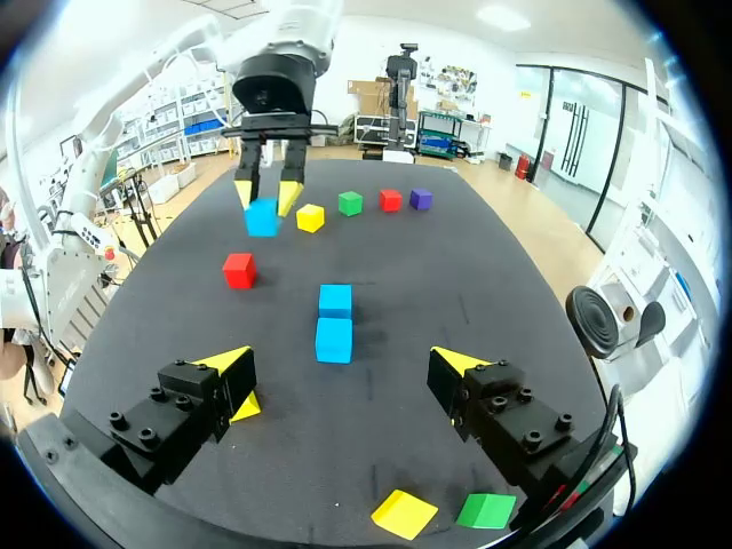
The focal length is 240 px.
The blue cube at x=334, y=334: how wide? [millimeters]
30 millimeters
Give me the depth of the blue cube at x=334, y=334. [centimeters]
19.7 centimeters
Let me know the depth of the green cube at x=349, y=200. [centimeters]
38.9 centimeters
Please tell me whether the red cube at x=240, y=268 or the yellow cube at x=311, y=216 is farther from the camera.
The yellow cube
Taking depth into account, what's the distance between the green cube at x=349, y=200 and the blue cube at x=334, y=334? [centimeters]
25.4 centimeters
